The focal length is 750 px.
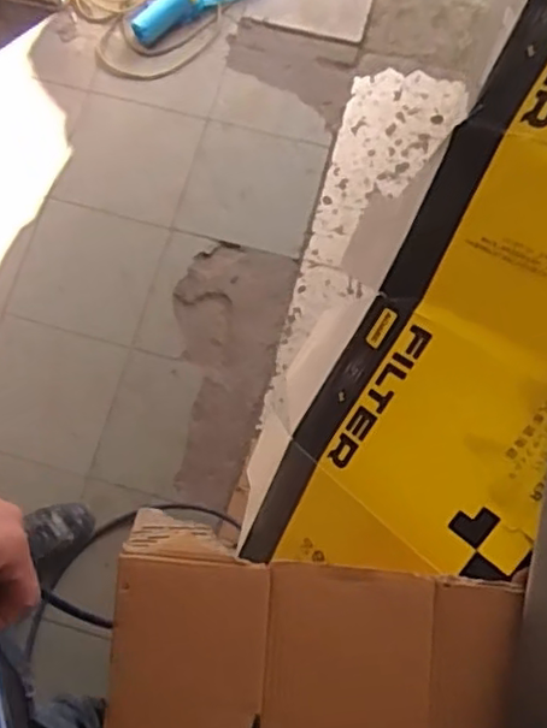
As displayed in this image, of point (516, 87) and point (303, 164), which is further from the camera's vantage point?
point (303, 164)

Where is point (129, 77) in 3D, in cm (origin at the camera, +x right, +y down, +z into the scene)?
(-35.3, -69.4, 184.5)

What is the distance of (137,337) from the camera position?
164.8cm

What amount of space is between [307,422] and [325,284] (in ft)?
3.452

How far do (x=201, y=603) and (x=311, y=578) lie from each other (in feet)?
0.266

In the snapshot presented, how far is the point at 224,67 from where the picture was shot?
1.888 metres

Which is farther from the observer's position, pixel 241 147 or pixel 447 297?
pixel 241 147

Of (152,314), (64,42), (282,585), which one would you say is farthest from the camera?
(64,42)

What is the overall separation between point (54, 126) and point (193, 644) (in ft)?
5.087

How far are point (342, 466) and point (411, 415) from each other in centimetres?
7.2

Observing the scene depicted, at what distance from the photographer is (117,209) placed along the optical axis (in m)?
1.732

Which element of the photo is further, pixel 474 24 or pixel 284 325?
pixel 474 24

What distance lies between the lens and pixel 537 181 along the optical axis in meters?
0.579

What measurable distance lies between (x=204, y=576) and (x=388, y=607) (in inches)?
5.12

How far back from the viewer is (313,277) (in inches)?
67.25

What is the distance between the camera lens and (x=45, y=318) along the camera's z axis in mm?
1642

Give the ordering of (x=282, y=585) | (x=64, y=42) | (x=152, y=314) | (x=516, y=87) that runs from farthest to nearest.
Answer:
(x=64, y=42) > (x=152, y=314) > (x=516, y=87) > (x=282, y=585)

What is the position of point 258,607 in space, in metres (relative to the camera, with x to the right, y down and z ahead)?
(-0.011, 0.174, 0.526)

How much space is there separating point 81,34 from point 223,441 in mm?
1077

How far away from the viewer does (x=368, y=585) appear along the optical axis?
1.703 feet

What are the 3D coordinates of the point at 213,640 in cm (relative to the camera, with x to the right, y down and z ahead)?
(-4.3, 19.9, 52.4)

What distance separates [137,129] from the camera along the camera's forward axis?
1.793 metres

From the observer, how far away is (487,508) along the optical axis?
21.50 inches
